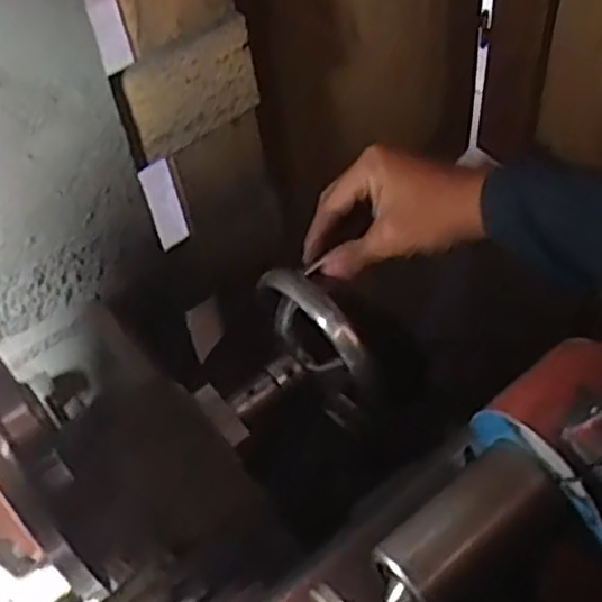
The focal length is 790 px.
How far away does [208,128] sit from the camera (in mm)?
761

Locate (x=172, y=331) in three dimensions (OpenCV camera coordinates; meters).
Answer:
(-0.149, 0.035, 0.928)

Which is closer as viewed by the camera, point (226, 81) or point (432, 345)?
point (226, 81)

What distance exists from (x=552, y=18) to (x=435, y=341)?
29.89 inches

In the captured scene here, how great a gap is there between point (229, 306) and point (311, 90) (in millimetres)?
392

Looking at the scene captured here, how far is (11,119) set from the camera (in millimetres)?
600

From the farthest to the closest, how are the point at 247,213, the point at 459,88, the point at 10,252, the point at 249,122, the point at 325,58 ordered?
the point at 459,88, the point at 325,58, the point at 247,213, the point at 249,122, the point at 10,252

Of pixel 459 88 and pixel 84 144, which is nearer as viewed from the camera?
pixel 84 144

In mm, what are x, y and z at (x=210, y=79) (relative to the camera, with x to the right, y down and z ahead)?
(-83, -204, 714)

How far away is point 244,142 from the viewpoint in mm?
808

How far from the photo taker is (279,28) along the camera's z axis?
1033 mm

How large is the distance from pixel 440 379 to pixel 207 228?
32.0 cm

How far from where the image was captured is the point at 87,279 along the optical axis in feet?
2.439

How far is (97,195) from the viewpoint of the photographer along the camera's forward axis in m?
0.690

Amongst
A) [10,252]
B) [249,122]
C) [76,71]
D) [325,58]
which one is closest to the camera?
[76,71]

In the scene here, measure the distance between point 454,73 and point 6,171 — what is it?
0.929m

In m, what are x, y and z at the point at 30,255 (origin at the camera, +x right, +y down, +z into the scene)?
(-0.233, -0.040, 0.690)

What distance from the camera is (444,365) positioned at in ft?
2.967

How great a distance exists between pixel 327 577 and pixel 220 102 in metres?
0.488

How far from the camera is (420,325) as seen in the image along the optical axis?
0.871 m

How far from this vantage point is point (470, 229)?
506 mm

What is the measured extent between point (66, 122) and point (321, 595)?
43.5 centimetres
